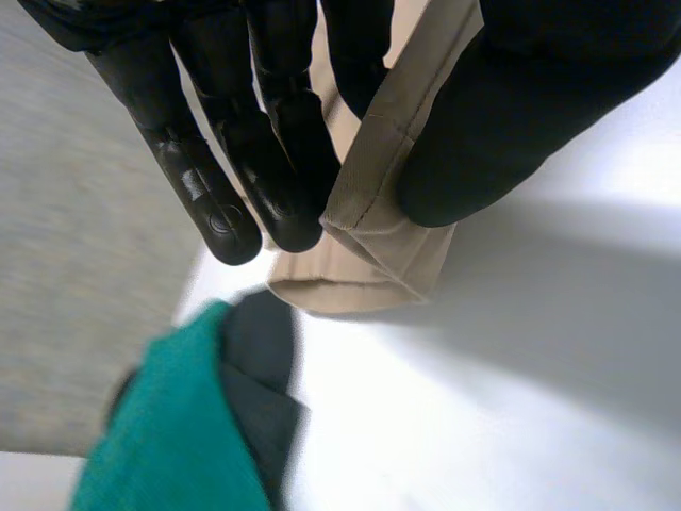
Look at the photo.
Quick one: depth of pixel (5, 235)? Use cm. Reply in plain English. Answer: Pixel (5, 235) sits about 58.0cm away.
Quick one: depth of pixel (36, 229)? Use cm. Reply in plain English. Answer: Pixel (36, 229) sits about 59.6cm away.
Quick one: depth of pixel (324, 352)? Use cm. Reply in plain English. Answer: Pixel (324, 352) sits about 31.1cm away.
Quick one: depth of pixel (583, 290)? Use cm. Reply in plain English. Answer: Pixel (583, 290) sits about 18.4cm away.
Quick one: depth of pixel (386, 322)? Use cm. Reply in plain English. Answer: Pixel (386, 322) sits about 26.8cm away.
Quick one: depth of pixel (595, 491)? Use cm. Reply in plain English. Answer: Pixel (595, 491) sits about 15.1cm away.
